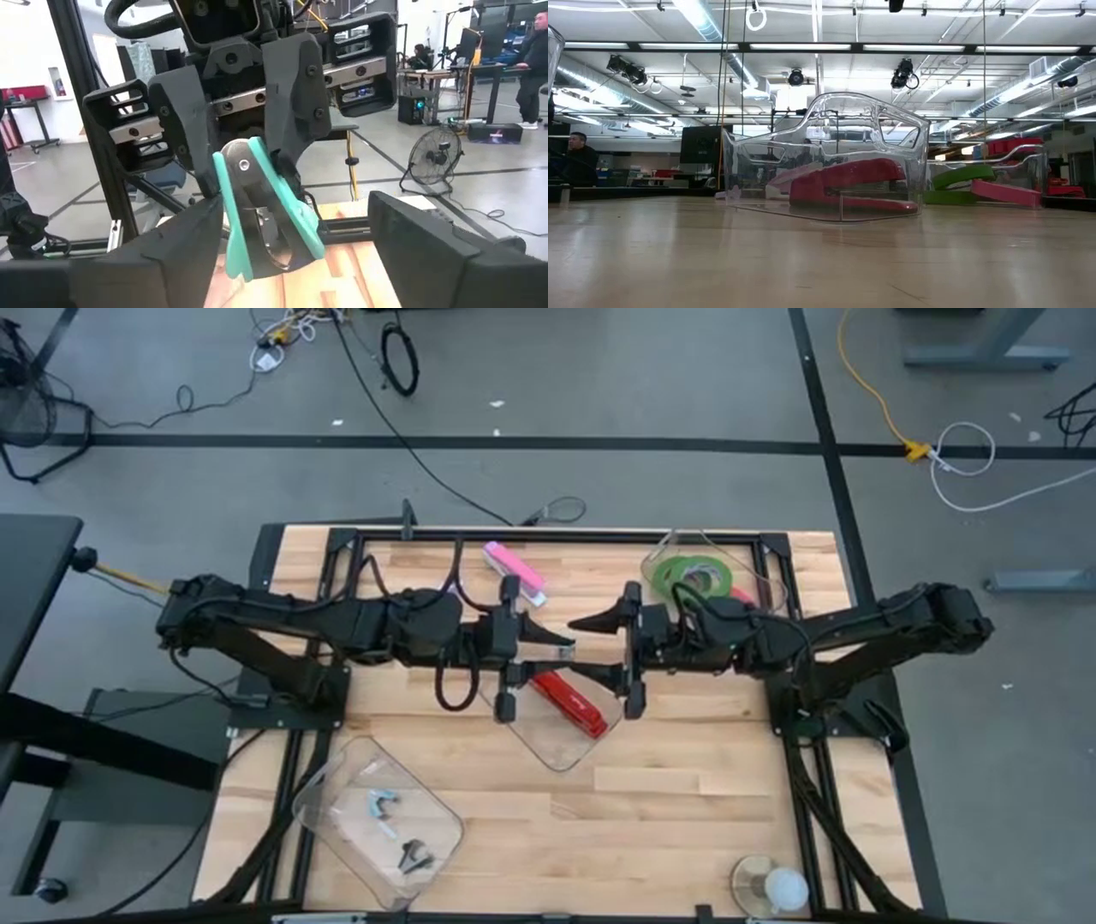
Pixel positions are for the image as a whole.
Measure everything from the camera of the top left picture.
**Can you confirm the teal staple remover at pixel (x=257, y=214) lies to the right of the end effector? (yes/no)**
No

**Tell me the distance from the camera to the teal staple remover at pixel (x=257, y=214). Measure in cm. Just the number.**
10.7

